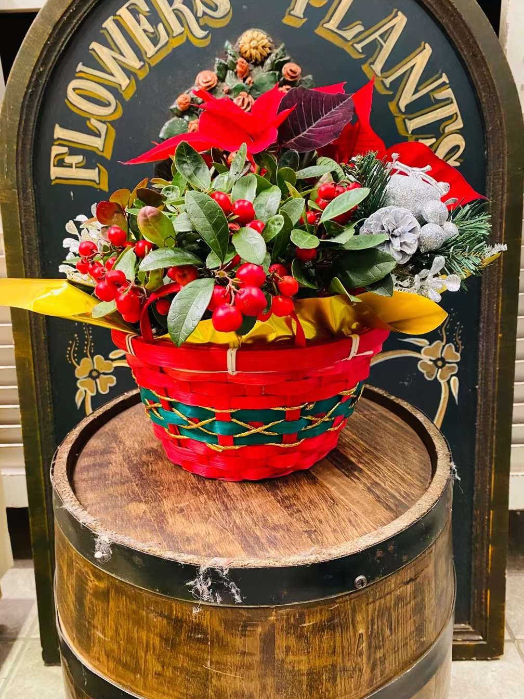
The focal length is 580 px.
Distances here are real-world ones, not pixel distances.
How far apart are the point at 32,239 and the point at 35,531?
2.20 feet

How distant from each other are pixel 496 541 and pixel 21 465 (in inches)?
48.1

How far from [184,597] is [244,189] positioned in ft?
1.47

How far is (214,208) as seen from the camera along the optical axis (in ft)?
1.90

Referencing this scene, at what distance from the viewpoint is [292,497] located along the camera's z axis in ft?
2.52

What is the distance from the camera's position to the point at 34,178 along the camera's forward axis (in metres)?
1.22

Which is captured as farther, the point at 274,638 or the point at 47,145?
the point at 47,145

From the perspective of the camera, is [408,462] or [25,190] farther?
[25,190]

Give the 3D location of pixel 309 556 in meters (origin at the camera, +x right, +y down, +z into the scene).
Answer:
(0.05, 0.23, 0.64)

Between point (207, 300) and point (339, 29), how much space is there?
87 cm

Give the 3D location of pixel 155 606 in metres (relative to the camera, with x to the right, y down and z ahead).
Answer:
(-0.12, 0.29, 0.65)

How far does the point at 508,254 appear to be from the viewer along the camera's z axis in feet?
4.07

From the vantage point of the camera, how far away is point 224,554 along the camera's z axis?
2.17 feet

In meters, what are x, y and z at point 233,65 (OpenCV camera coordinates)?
(-0.06, -0.57, 1.16)

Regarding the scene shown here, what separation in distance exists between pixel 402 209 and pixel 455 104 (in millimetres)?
694

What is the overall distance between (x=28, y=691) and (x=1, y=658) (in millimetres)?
135

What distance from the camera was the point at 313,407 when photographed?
0.74 meters

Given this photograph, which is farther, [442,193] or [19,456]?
[19,456]

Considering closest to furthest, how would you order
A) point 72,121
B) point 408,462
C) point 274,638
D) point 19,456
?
point 274,638
point 408,462
point 72,121
point 19,456

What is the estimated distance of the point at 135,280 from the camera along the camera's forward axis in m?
0.66

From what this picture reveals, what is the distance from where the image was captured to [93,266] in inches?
27.4

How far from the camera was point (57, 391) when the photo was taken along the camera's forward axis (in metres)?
1.34

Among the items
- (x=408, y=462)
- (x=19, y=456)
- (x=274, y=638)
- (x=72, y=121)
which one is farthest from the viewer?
(x=19, y=456)
